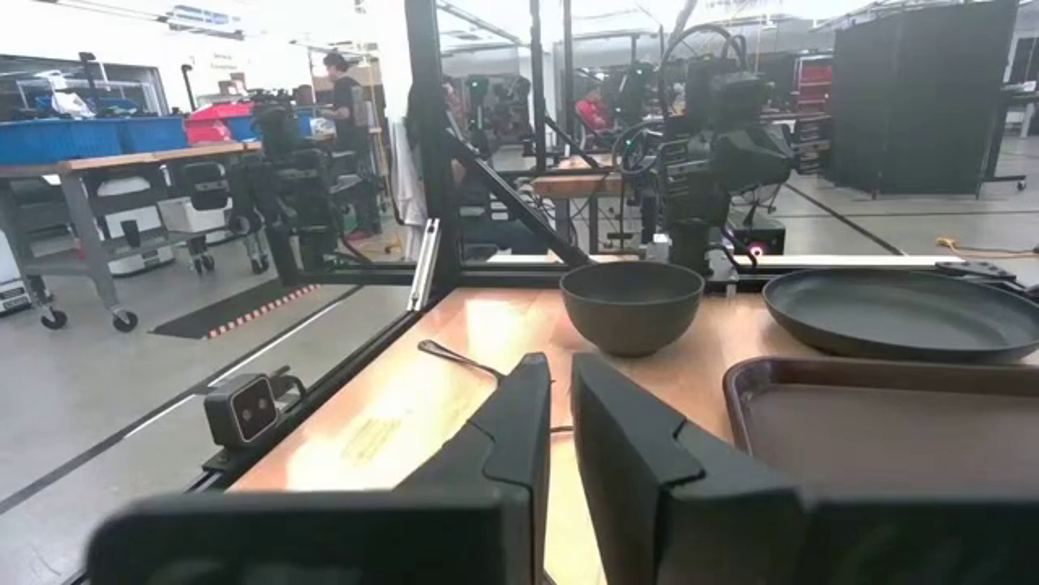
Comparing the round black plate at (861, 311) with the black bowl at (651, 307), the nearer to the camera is the black bowl.
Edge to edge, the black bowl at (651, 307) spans 127 millimetres.
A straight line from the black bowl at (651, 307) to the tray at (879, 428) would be 199 millimetres long.
